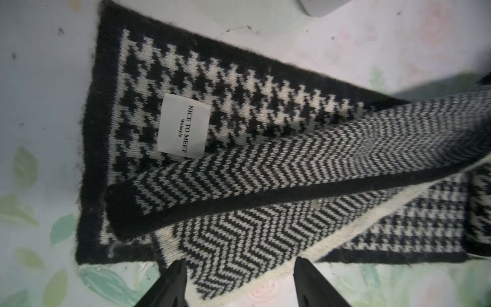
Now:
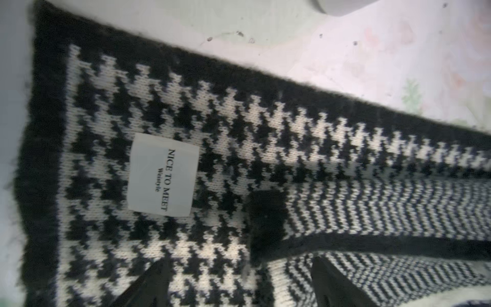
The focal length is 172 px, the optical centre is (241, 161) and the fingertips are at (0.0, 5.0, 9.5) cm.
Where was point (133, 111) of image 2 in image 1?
[164, 77]
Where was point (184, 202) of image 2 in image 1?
[199, 147]
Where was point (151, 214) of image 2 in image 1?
[174, 155]
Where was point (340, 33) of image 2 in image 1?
[321, 30]
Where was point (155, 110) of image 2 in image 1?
[179, 77]
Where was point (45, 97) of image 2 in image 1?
[104, 64]
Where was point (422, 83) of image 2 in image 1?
[384, 69]
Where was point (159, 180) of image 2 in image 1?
[181, 128]
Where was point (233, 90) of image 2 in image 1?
[235, 65]
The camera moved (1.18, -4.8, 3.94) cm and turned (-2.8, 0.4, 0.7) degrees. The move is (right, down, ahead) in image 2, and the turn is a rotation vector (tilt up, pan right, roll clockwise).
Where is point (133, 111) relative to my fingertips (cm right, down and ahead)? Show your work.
Same point in image 1: (164, 77)
Lens distortion: small, but non-square pixels can throw off triangulation
Estimated depth: about 10.6 cm
Right of the camera: about -6.6 cm
Down from the camera: about -2.9 cm
From the fingertips = (right, down, depth) - fingertips = (-6.6, -2.9, 10.6) - (0.0, 5.0, 9.5) = (-6.6, -7.9, 1.1) cm
Between the fingers? no
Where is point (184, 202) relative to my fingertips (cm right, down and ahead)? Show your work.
Same point in image 1: (199, 147)
Lens distortion: small
Corrected for the turn = (199, 147) rotated by (2.8, -0.4, -0.7) degrees = (197, 139)
Disparity in y = 139 - 202 = -63 px
Pixels from centre = 139 - 161 = -22 px
Depth = (focal length * move down - pixels from centre * move ahead) / disparity = (172 * (-4.8) - (-22) * 3.94) / (-63) = (-825.6 - (-86.68)) / (-63) = -738.92 / (-63) = 11.7 cm
Right of the camera: about -3.8 cm
Down from the camera: about 2.6 cm
From the fingertips = (right, down, depth) - fingertips = (-3.8, 2.6, 11.7) - (0.0, 5.0, 9.5) = (-3.8, -2.4, 2.2) cm
Between the fingers? no
